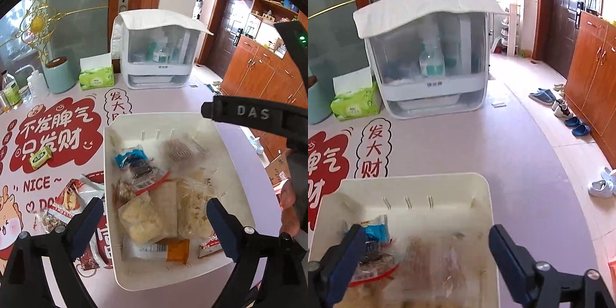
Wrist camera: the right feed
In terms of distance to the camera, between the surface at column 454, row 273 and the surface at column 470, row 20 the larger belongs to the surface at column 470, row 20.
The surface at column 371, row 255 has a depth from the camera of 9 inches.
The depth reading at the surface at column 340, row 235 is 10 inches.
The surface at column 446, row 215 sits 12 inches from the camera.
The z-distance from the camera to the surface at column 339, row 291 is 2 inches.
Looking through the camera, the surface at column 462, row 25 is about 13 inches away.
